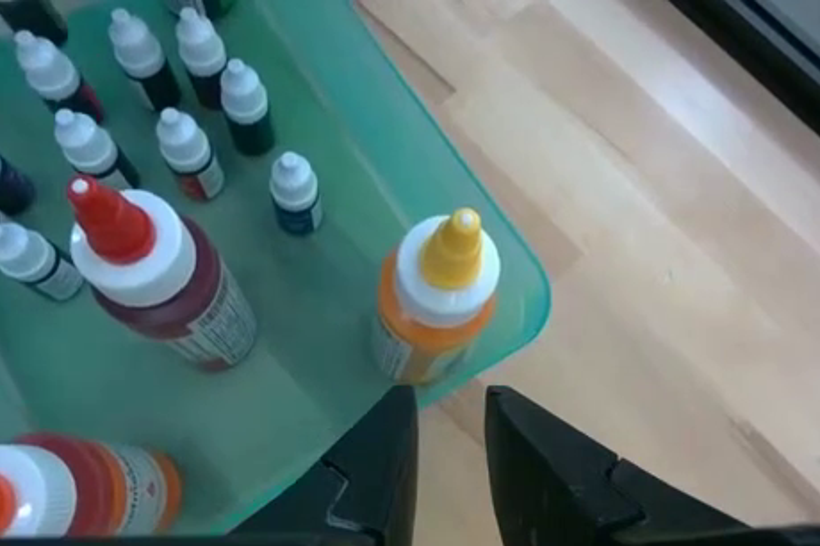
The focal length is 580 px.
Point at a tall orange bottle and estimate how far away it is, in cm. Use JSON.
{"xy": [442, 264], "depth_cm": 13.9}
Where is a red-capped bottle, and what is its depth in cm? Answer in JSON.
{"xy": [154, 270], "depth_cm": 14.1}
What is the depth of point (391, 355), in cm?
20.0
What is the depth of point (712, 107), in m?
0.286
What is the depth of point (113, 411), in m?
0.223
